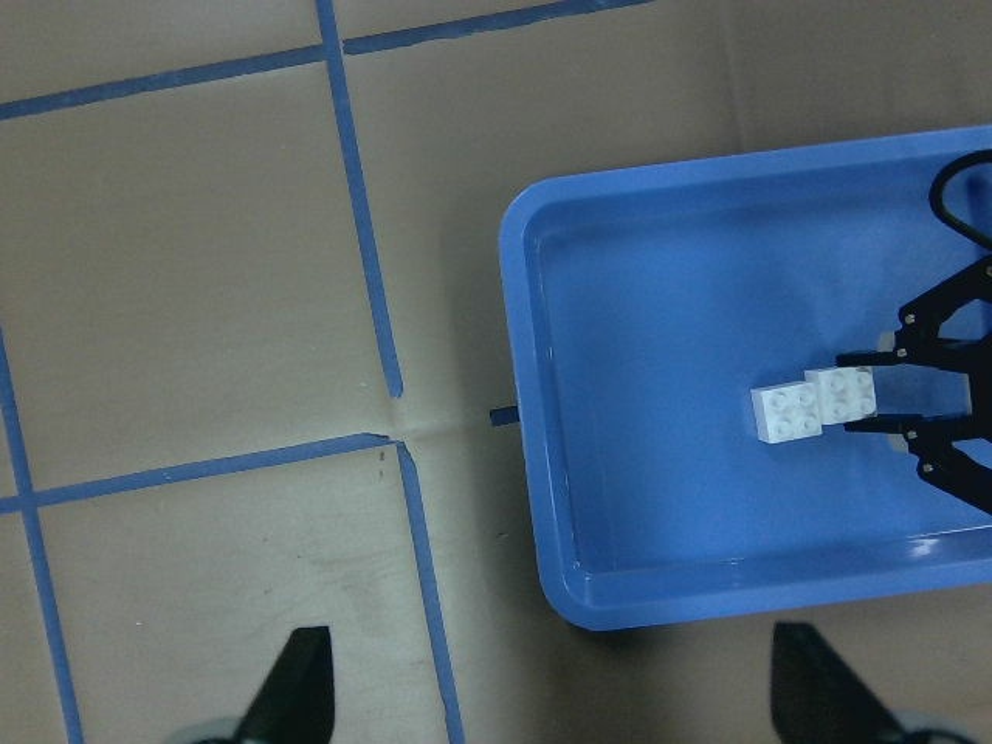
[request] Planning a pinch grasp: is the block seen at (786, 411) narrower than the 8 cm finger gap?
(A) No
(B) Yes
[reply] B
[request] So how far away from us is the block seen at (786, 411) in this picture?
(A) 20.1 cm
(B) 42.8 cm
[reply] B
